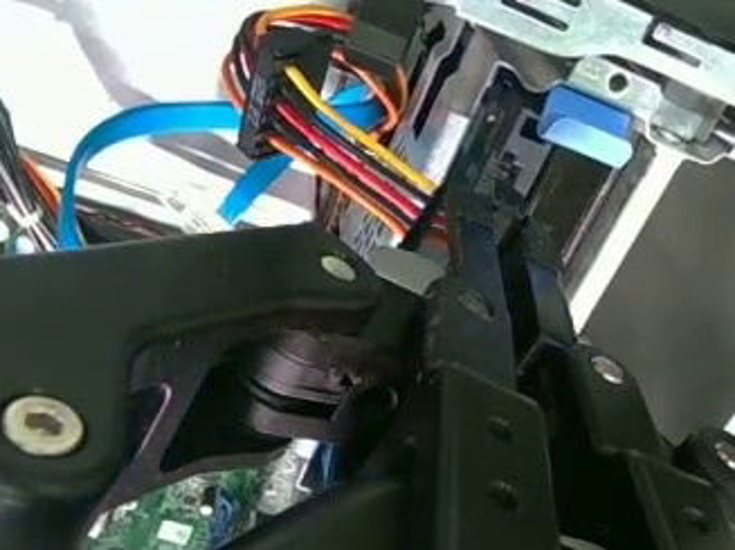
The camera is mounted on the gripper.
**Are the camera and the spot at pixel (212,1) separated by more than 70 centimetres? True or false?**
false

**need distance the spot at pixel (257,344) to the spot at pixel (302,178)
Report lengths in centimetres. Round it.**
22 centimetres

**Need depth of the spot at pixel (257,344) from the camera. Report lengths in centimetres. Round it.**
11 centimetres

